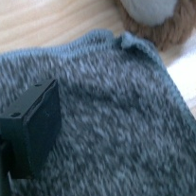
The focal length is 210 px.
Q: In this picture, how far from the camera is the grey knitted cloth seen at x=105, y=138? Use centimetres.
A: About 10.4 cm
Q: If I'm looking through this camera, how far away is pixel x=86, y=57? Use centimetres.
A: About 12.1 cm
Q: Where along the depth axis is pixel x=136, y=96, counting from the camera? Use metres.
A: About 0.109 m
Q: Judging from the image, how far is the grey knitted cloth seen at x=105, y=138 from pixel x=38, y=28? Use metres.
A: About 0.097 m
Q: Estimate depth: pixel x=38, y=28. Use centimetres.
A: About 15.1 cm
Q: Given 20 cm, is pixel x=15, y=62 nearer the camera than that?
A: Yes
